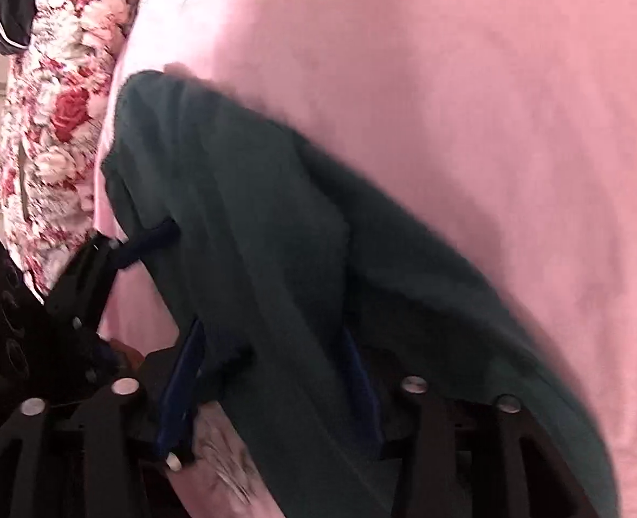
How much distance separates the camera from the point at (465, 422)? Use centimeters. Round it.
Roughly 7 centimeters.

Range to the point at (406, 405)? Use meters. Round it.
The camera is 0.07 meters from the point at (406, 405).

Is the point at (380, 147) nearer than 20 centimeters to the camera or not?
yes

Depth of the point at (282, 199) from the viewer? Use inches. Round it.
Maybe 4 inches.

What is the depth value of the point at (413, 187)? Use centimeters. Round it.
8 centimeters.

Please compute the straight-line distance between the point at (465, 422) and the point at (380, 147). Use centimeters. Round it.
Just about 8 centimeters.

